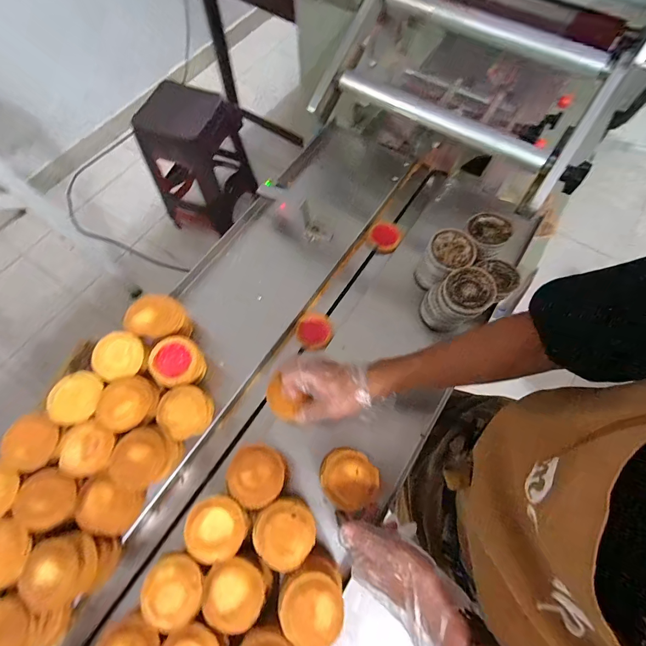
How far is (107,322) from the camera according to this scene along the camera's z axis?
4.833 ft

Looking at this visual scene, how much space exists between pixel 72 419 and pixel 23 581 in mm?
184

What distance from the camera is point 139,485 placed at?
0.445 m

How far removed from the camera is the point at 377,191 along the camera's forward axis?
909mm

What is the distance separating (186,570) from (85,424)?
0.234 m

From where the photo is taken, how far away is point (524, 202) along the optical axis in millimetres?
555

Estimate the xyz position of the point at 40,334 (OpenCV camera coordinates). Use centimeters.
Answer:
(-110.8, 4.6, 133.3)

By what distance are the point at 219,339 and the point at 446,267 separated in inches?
17.01

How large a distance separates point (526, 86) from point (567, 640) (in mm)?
1114

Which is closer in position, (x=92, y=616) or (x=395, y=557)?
(x=395, y=557)

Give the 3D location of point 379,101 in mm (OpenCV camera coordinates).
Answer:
(98, -384, 587)

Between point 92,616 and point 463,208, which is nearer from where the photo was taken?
point 92,616

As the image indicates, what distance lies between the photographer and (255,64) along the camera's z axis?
5.775ft

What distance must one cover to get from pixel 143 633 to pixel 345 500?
0.267 metres

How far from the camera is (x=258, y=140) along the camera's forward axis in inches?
69.79

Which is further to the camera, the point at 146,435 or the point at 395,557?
the point at 146,435

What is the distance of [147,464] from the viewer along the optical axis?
447mm

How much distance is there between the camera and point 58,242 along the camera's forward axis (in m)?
1.568

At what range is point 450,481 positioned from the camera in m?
0.376

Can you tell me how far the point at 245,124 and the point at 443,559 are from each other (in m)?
1.948

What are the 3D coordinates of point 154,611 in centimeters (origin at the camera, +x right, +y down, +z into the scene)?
(-18.6, 31.9, 37.6)

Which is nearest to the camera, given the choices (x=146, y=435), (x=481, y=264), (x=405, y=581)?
(x=405, y=581)

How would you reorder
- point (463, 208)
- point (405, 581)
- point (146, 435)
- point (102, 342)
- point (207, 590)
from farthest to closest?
point (463, 208)
point (102, 342)
point (146, 435)
point (207, 590)
point (405, 581)
